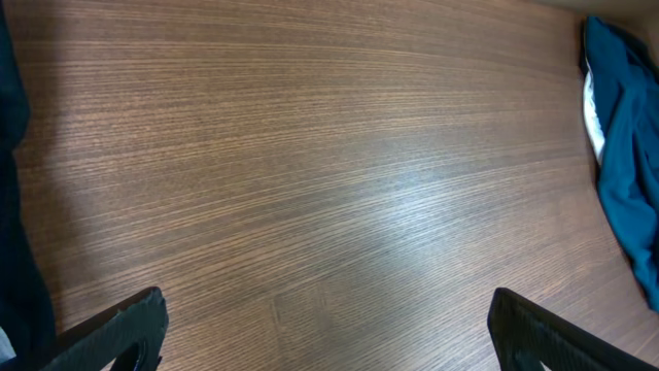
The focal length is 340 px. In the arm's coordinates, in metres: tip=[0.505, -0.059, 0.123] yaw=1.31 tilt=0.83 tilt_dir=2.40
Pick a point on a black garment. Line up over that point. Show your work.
Black garment: at (26, 308)
Going straight down, the gripper lands at: (231, 287)
Offset right in the picture ≈ -0.096 m
Offset up in the picture ≈ -0.008 m
Picture right, in the arm's axes = (cos(yaw), sin(yaw)) = (cos(1.31), sin(1.31)) = (0.258, 0.966)
Picture up, in the arm's axes = (-sin(yaw), cos(yaw)) = (-0.966, 0.258)
Move = offset right × picture right + offset up × picture up = -0.096 × (0.258, 0.966) + (-0.008) × (-0.966, 0.258) = (-0.017, -0.095) m
Goal = tip + move = (0.505, -0.059) + (-0.017, -0.095) = (0.488, -0.154) m
Distance to move = √((-0.017)² + (-0.095)²) = 0.097 m
Lined up before moving (within 0.02 m)? 0.097 ≥ 0.02, so no
